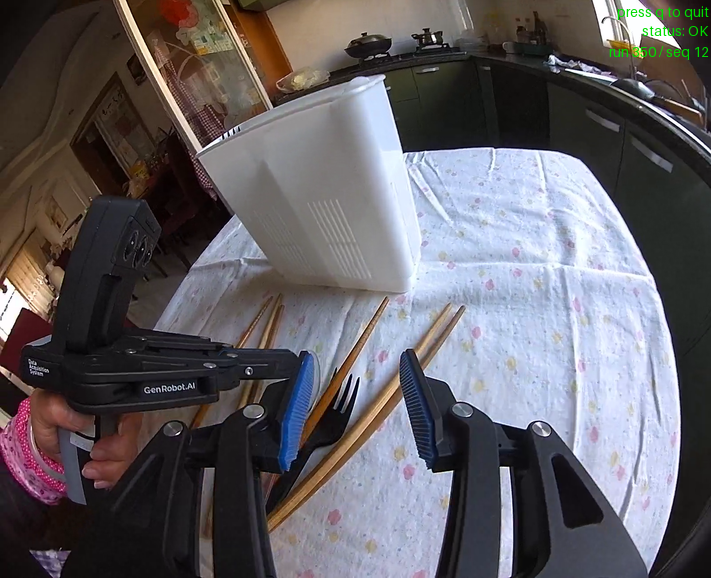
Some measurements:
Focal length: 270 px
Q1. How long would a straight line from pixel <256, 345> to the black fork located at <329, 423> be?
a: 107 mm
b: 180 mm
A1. a: 107 mm

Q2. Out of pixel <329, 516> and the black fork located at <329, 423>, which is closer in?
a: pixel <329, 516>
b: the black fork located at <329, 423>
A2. a: pixel <329, 516>

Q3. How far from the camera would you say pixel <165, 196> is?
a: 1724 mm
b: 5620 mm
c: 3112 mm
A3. a: 1724 mm

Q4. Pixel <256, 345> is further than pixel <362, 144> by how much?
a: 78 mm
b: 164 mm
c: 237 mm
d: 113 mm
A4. d: 113 mm

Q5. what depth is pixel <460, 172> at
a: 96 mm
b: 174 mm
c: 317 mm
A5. c: 317 mm

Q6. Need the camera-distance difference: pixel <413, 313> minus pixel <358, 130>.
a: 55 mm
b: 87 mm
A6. b: 87 mm

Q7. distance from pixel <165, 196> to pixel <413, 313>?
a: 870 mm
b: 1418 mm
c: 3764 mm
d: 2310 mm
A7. d: 2310 mm

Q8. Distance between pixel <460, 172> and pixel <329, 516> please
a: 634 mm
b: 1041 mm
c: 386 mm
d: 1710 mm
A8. c: 386 mm

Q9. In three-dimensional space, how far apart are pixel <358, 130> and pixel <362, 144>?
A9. 8 mm

